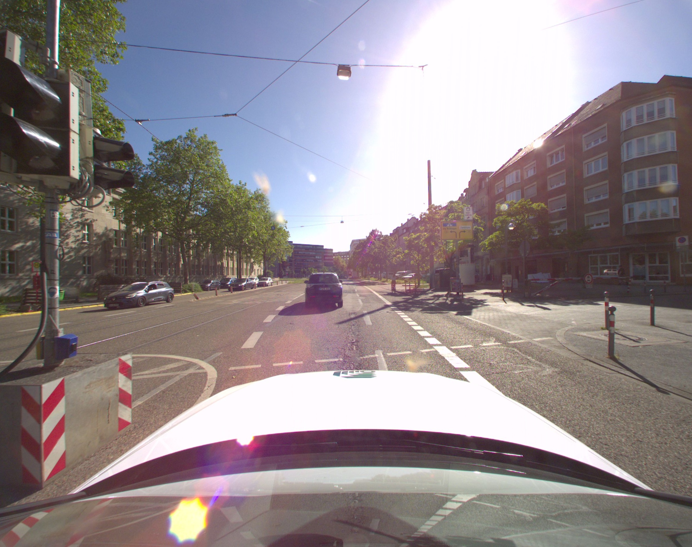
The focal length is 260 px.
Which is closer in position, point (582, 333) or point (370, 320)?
point (582, 333)

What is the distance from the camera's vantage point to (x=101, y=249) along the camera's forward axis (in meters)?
29.3

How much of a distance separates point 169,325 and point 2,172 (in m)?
7.83

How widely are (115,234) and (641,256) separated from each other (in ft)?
203

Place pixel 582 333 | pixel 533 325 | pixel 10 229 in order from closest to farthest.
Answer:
pixel 582 333, pixel 533 325, pixel 10 229

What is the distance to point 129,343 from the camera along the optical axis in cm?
627

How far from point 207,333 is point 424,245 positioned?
19824 mm

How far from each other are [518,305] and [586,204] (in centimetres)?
2375

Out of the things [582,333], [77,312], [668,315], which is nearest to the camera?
[582,333]

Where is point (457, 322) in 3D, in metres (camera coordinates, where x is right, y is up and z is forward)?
(3.31, -1.54, 8.06)

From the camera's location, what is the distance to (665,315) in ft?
26.7

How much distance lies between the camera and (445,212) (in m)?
20.2

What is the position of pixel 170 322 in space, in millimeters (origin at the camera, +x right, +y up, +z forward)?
(-6540, -1799, 9367)

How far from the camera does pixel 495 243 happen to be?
68.9 feet

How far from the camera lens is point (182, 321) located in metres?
9.41

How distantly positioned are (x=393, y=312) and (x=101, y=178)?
9.39 meters

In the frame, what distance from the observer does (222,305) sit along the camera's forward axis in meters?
14.8

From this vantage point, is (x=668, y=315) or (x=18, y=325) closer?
(x=668, y=315)

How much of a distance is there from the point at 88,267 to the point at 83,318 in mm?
24200

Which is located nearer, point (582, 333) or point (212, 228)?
point (582, 333)

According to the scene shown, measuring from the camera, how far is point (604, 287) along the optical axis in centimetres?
2066

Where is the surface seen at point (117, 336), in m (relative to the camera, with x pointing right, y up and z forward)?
(-6.50, -1.76, 7.21)

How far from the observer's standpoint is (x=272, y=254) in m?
61.3
